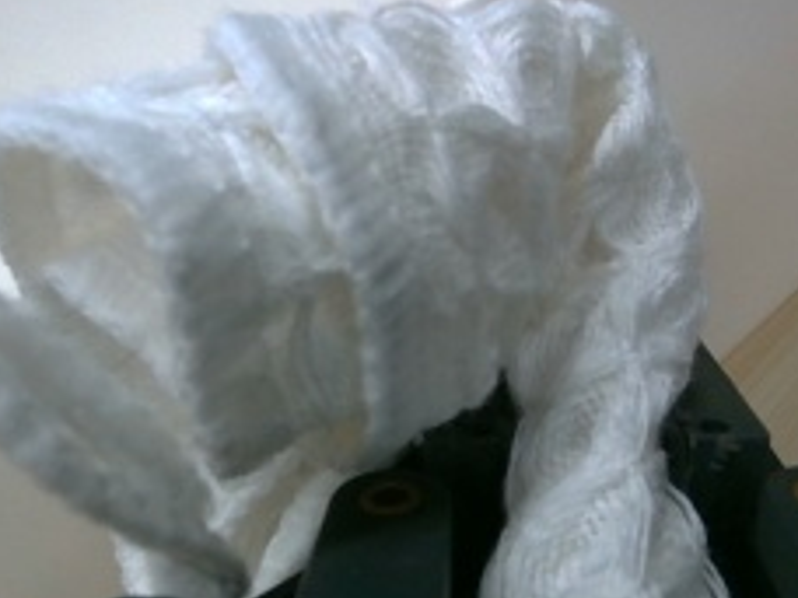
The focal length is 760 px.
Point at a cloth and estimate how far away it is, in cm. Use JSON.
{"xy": [372, 236], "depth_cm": 6.1}
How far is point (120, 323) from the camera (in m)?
0.07
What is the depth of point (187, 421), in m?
0.07
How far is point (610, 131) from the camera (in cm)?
7.4
